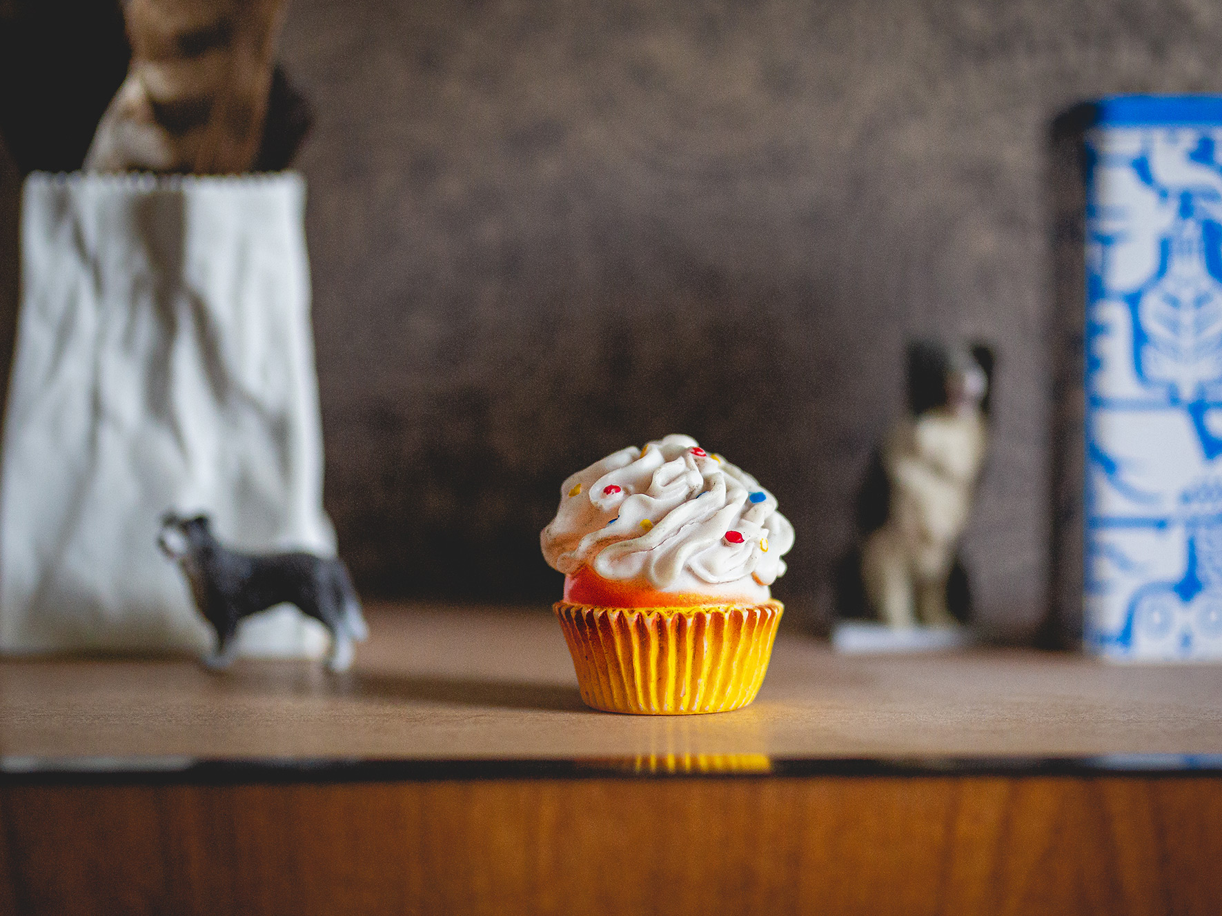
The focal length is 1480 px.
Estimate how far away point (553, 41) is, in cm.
63.2
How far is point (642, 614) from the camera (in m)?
0.391
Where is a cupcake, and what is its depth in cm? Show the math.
Pixel: (668, 579)
Endpoints: (657, 443), (680, 712)
Size in the image = √((680 - 657)² + (712 - 443)²) = 270 px
Actual size ≈ 7.2 cm
Depth = focal length · actual size / size in the image = 1480 · 7.2 / 270 = 39.5 cm
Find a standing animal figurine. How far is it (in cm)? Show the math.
Pixel: (928, 485)
Endpoints: (900, 627), (956, 347)
Size in the image = √((956 - 900)² + (627 - 347)²) = 286 px
Actual size ≈ 10.1 cm
Depth = focal length · actual size / size in the image = 1480 · 10.1 / 286 = 52.3 cm
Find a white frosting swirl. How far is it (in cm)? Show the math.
Pixel: (671, 523)
Endpoints: (558, 511), (795, 536)
Size in the image = √((795 - 558)² + (536 - 511)²) = 238 px
Actual size ≈ 6.5 cm
Depth = focal length · actual size / size in the image = 1480 · 6.5 / 238 = 40.4 cm
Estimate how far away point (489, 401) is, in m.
0.637
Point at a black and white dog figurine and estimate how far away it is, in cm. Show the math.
Pixel: (263, 588)
Endpoints: (158, 542), (367, 627)
Size in the image = √((367 - 158)² + (627 - 542)²) = 226 px
Actual size ≈ 6.9 cm
Depth = focal length · actual size / size in the image = 1480 · 6.9 / 226 = 45.2 cm
